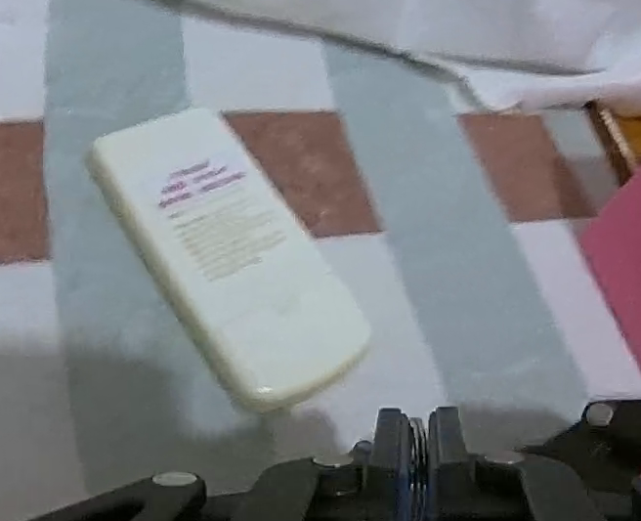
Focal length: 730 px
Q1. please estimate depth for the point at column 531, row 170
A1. 35.0 centimeters

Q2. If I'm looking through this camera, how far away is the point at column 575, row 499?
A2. 8.5 centimeters

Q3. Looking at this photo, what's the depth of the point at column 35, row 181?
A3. 26.5 centimeters

